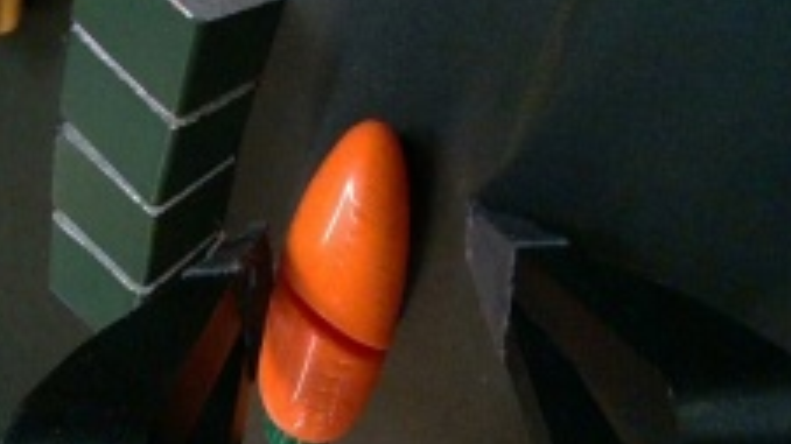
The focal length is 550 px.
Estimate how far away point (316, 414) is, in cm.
13.9
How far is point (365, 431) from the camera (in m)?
0.181
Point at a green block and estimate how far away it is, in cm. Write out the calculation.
Pixel: (141, 239)
Edges: (53, 194), (217, 230)
Span in the image = √((217 - 53)² + (230 - 194)²) = 168 px
Real span ≈ 4.8 cm
Distance = focal length × real span / span in the image = 550 × 4.8 / 168 = 15.7 cm
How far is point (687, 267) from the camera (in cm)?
12.4
